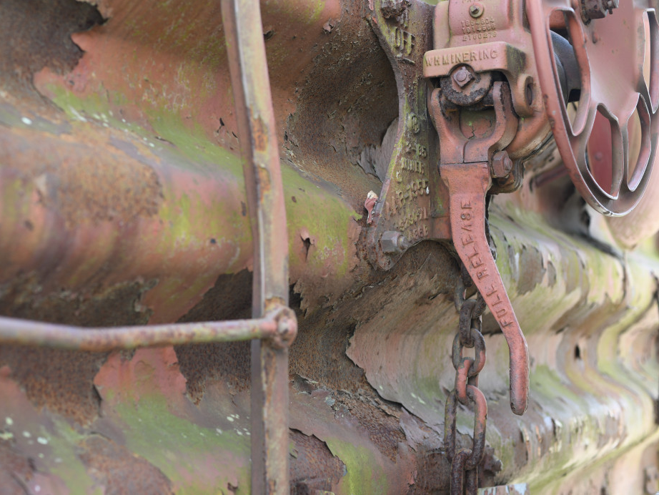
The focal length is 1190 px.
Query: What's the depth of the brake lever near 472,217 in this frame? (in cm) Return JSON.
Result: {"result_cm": 111.6}
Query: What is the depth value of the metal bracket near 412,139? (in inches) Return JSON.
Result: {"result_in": 44.5}
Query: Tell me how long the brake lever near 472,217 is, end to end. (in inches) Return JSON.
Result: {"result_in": 12.3}
